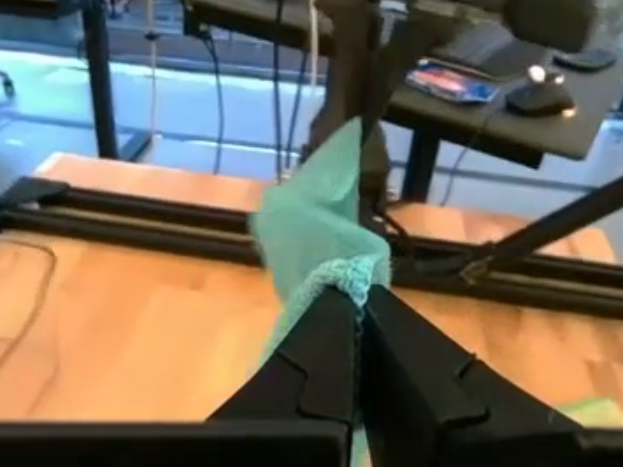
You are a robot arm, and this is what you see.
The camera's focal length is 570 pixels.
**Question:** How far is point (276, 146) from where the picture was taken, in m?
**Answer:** ~2.510 m

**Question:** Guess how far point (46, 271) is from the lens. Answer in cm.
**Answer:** ~58.2 cm

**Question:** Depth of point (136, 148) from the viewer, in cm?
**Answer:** ~246.1 cm

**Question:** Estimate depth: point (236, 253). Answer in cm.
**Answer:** ~61.7 cm

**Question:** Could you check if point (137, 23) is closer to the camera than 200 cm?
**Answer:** nope

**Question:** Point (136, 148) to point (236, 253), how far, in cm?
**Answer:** ~200.6 cm

